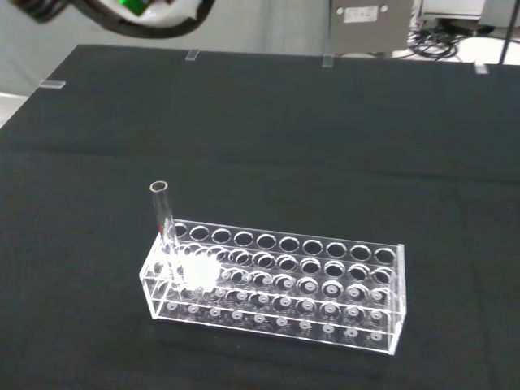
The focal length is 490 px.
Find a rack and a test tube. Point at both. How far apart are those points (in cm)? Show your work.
Rack: at (272, 284), depth ≈ 51.5 cm
Test tube: at (162, 214), depth ≈ 46.8 cm
Difference in the image plane ≈ 12.9 cm
Depth difference = 51.5 − 46.8 = 4.7 cm
Total distance = √(difference in the image plane² + depth difference²) = √(12.9² + 4.7²) = 13.7 cm
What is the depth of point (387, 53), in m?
2.111
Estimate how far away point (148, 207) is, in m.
0.650
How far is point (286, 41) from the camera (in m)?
1.462
